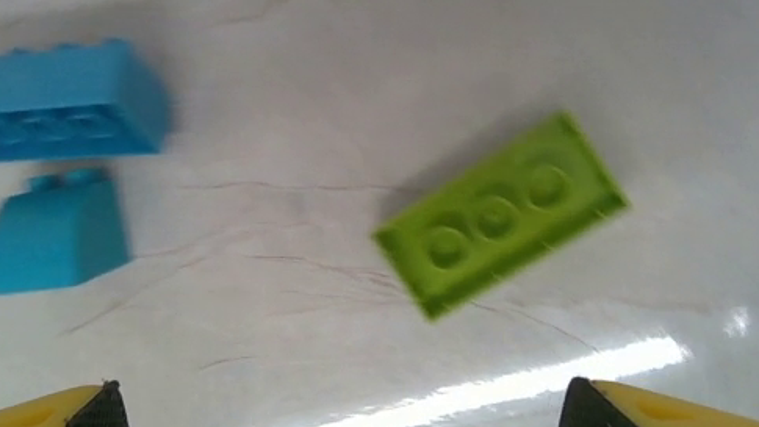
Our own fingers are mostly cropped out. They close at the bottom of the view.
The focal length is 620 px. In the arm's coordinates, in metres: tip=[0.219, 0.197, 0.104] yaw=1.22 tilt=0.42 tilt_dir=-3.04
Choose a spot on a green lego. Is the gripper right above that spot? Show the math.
Green lego: pixel (546, 188)
Where the gripper would land: (399, 279)
Error right in the picture: about 0.040 m
Error up in the picture: about 0.026 m
Picture right, in the arm's axes = (cos(yaw), sin(yaw)) = (cos(1.22), sin(1.22)) = (0.344, 0.939)
Picture up, in the arm's axes = (-sin(yaw), cos(yaw)) = (-0.939, 0.344)
Move = error right * picture right + error up * picture up = 0.040 * (0.344, 0.939) + 0.026 * (-0.939, 0.344) = (-0.011, 0.047) m
New position = tip + move = (0.219, 0.197) + (-0.011, 0.047) = (0.208, 0.244) m
Distance to move = sqrt((-0.011)^2 + 0.047^2) = 0.048 m
Lined up (within 0.02 m)? 0.048 >= 0.02, so no
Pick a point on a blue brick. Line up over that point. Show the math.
Blue brick: pixel (63, 102)
Where the gripper would land: (399, 279)
Error right in the picture: about -0.088 m
Error up in the picture: about 0.052 m
Picture right, in the arm's axes = (cos(yaw), sin(yaw)) = (cos(1.22), sin(1.22)) = (0.344, 0.939)
Picture up, in the arm's axes = (-sin(yaw), cos(yaw)) = (-0.939, 0.344)
Move = error right * picture right + error up * picture up = -0.088 * (0.344, 0.939) + 0.052 * (-0.939, 0.344) = (-0.079, -0.065) m
New position = tip + move = (0.219, 0.197) + (-0.079, -0.065) = (0.140, 0.132) m
Distance to move = sqrt((-0.079)^2 + (-0.065)^2) = 0.102 m
Lined up to begin with (within 0.02 m)? 0.102 >= 0.02, so no
